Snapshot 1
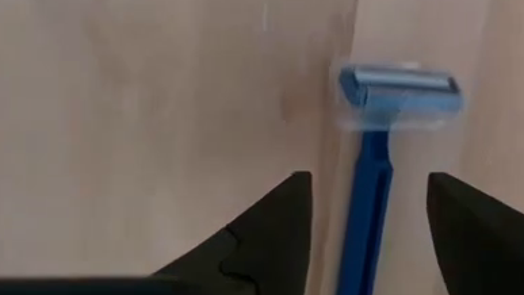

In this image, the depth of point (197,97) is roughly 13 cm.
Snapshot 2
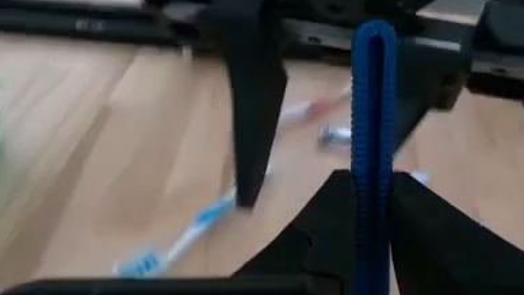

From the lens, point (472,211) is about 37 cm away.
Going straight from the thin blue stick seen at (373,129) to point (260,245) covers 27 cm.
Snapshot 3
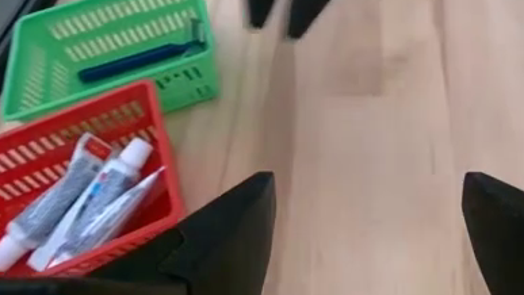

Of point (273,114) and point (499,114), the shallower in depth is point (499,114).
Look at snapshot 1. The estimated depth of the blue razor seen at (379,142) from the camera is 14 cm.
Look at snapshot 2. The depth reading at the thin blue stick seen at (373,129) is 10 cm.
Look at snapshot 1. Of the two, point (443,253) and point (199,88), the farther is point (199,88).
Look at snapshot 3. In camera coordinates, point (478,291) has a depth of 24 cm.
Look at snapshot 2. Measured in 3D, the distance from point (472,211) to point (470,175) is 5 cm.
